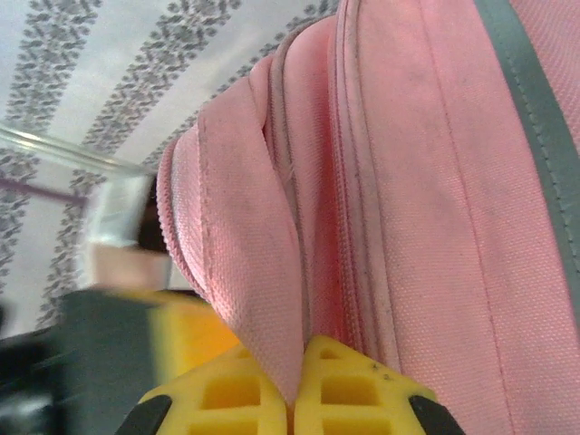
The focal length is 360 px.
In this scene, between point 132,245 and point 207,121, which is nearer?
point 207,121

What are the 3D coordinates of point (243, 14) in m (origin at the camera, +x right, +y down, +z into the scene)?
(-0.062, -0.276, 0.470)

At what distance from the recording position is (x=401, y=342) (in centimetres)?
9.8

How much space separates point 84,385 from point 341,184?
102mm

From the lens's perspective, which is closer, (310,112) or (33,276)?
(310,112)

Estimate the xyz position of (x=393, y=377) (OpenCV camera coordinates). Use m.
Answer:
(0.020, 0.030, 0.068)

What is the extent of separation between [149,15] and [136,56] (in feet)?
0.29

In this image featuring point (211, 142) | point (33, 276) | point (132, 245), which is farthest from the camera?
point (33, 276)

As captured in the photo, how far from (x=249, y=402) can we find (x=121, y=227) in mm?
138

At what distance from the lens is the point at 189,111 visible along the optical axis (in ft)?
2.21

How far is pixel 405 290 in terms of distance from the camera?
4.05 inches

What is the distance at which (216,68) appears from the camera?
1.854 feet

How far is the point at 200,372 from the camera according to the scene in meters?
0.07

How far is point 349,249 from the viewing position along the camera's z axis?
0.10 metres

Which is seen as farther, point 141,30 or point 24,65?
point 24,65

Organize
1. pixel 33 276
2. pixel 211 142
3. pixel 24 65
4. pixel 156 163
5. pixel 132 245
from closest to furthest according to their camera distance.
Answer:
1. pixel 211 142
2. pixel 132 245
3. pixel 24 65
4. pixel 33 276
5. pixel 156 163

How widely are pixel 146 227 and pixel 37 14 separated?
0.48 meters

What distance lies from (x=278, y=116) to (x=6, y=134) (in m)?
0.85

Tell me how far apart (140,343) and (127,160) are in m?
0.84

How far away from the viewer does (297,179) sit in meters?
0.10

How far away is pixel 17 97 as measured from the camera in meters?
0.64

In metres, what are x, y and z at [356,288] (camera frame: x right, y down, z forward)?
(0.019, 0.019, 0.102)

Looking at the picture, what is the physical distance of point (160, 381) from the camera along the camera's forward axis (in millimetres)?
100
